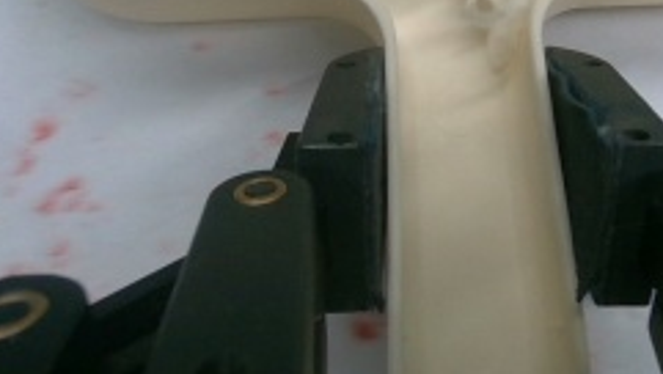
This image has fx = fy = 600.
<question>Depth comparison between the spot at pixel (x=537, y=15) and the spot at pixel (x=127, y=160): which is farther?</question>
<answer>the spot at pixel (x=127, y=160)</answer>
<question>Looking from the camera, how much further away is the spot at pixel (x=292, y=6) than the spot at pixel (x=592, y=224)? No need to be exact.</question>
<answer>approximately 3 cm</answer>
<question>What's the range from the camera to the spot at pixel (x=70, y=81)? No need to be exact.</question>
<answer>approximately 13 cm</answer>
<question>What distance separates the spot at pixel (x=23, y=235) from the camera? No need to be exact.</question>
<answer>approximately 12 cm</answer>
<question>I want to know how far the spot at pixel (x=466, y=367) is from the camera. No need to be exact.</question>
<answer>approximately 9 cm</answer>
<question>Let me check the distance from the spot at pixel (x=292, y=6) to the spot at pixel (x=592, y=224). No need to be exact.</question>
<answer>approximately 6 cm</answer>
